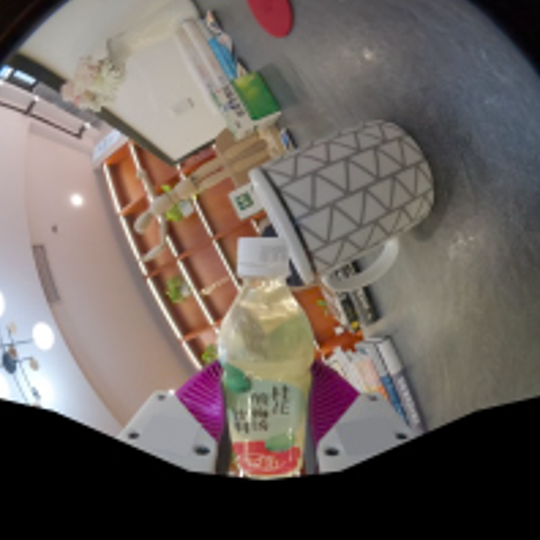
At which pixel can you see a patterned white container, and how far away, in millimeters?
[350,184], 105 millimeters

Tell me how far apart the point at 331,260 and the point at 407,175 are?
0.209 ft

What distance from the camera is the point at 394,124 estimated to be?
0.358 ft

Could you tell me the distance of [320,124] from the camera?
0.206 meters

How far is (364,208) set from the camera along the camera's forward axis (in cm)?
10.8

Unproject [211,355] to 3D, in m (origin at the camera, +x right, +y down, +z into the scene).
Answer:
(-0.632, 0.936, 2.419)

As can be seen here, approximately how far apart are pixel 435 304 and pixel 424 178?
11.3 cm

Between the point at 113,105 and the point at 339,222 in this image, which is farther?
the point at 113,105

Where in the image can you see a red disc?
(271, 1)

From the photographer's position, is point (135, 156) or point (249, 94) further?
point (135, 156)

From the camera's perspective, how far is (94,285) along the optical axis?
1742 millimetres

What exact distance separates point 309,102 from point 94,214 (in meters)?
2.710

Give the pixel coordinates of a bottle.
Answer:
(268, 375)

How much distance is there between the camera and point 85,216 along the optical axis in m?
1.876

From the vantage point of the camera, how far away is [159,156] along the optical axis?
1081 mm

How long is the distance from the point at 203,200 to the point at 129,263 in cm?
109.4

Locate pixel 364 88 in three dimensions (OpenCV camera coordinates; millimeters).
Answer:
(62, -117, 111)

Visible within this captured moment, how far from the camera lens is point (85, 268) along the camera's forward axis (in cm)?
169.6

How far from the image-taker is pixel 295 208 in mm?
106

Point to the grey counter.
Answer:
(451, 69)
